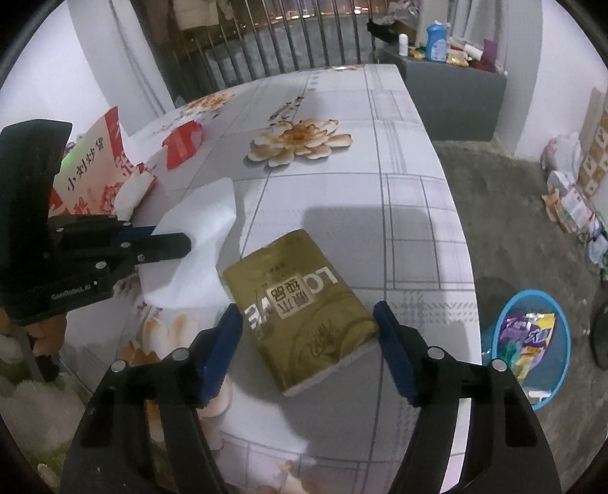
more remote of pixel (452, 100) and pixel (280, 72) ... Pixel (280, 72).
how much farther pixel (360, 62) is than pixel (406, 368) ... 166.3 centimeters.
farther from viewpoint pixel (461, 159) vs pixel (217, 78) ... Pixel (217, 78).
